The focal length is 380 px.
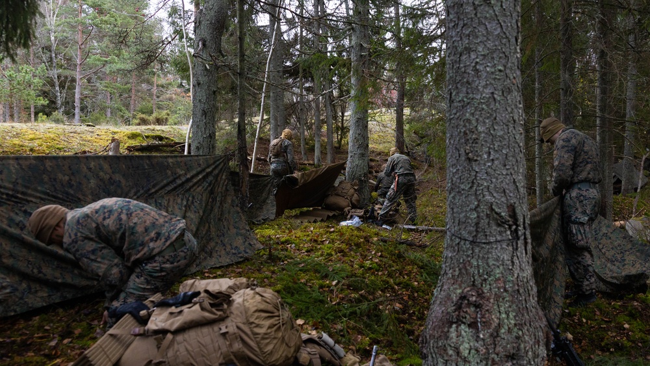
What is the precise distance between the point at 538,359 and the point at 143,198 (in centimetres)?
433

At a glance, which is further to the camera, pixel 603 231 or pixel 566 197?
pixel 603 231

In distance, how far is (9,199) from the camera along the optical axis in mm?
3623

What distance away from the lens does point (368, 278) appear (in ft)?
16.9

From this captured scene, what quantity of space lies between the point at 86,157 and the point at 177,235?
1804 millimetres

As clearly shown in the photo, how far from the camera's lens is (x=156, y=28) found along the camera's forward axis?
73.9ft

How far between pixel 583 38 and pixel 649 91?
1.91 meters

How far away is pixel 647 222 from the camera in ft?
22.3

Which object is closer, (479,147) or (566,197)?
(479,147)

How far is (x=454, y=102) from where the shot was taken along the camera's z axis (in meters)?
2.71

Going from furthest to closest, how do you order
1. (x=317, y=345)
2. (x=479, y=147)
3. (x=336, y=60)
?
(x=336, y=60), (x=317, y=345), (x=479, y=147)

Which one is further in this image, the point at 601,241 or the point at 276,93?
the point at 276,93

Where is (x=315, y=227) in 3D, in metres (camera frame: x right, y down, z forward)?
(-0.18, 0.88, 7.50)

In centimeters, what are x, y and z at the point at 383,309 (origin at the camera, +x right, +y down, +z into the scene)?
(68, 146, 440)

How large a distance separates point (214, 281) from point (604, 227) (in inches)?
223

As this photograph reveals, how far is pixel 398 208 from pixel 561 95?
12.7ft

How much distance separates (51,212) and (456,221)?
3154 mm

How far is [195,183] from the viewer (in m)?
5.31

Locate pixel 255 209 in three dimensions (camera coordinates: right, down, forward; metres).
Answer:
(-1.37, 0.53, 7.55)

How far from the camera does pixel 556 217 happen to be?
4672 millimetres

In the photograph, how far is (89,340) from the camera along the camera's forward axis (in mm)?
3307

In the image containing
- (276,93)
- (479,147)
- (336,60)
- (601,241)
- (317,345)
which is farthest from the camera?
(276,93)

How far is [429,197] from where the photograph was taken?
12.5 meters
